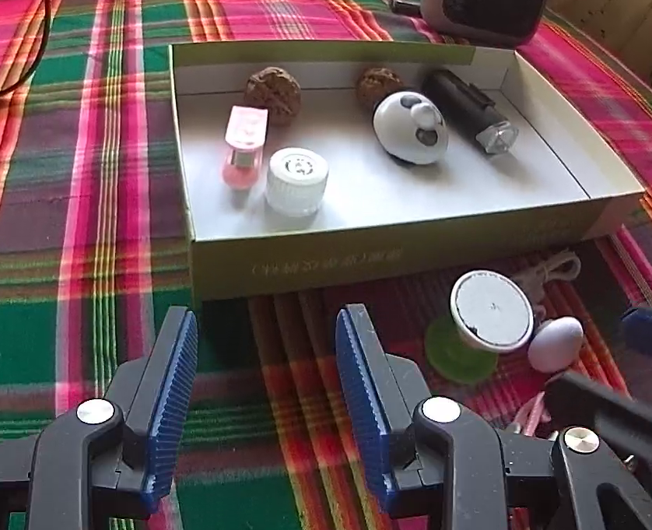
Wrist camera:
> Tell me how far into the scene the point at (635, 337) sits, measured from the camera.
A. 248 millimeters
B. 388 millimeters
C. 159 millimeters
C
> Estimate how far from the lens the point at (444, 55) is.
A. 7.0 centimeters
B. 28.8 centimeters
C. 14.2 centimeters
B
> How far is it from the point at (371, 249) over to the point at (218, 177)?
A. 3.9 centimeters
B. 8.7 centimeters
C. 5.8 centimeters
B
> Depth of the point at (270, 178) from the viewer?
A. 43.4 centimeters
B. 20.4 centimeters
B
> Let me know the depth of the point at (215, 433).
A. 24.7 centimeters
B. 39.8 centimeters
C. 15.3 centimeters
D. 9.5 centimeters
C
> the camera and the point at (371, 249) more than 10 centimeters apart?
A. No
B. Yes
B
